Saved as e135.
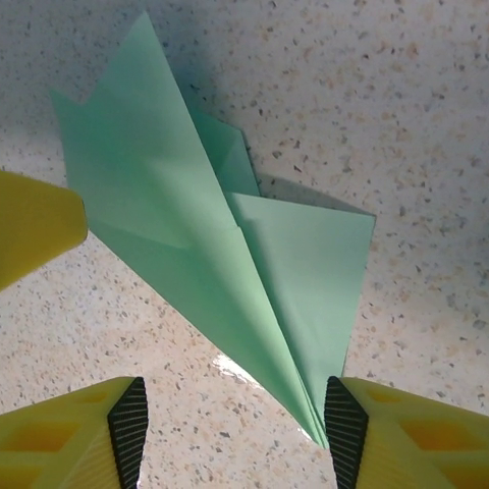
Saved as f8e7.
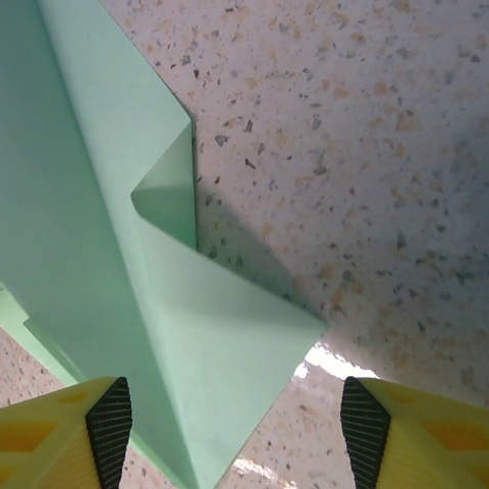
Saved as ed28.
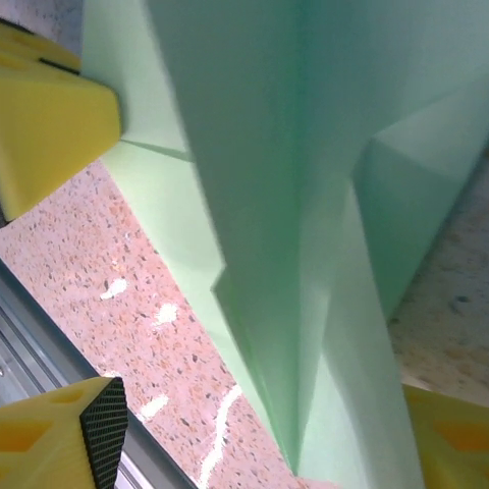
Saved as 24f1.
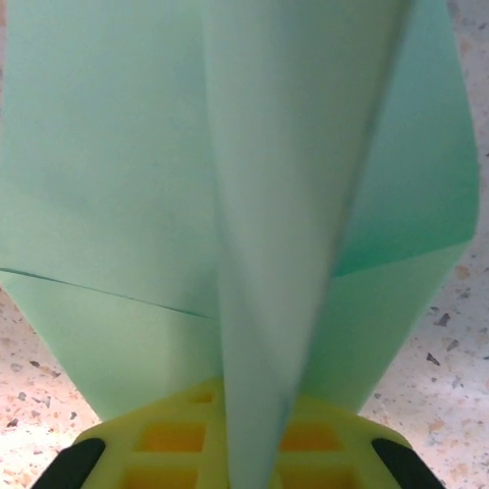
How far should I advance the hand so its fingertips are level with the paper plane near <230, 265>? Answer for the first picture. That'd be 92 mm.
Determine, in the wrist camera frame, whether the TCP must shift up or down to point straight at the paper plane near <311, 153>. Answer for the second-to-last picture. Shift up.
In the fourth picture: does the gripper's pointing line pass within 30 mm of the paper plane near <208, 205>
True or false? False
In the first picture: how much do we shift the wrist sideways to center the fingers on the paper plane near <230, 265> Maybe 2 mm to the left.
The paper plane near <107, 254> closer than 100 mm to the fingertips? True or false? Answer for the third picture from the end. True
